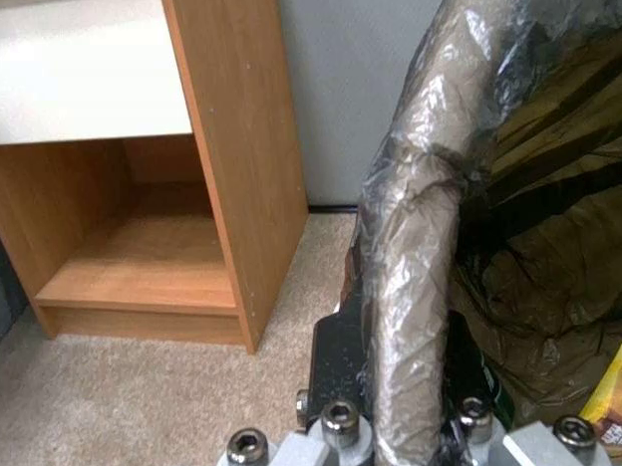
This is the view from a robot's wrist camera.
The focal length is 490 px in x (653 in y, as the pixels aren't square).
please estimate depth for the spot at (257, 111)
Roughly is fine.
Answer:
Approx. 31 in.
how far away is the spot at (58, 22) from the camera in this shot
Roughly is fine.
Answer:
Approx. 24 in.
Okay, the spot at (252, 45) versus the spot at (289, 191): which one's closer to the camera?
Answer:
The spot at (252, 45).
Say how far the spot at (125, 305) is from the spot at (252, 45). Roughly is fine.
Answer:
Approx. 15 in.
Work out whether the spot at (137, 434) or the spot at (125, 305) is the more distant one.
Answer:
The spot at (125, 305).
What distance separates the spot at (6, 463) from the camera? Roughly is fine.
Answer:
Approx. 28 in.
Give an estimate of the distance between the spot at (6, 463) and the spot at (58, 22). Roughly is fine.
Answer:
Approx. 18 in.
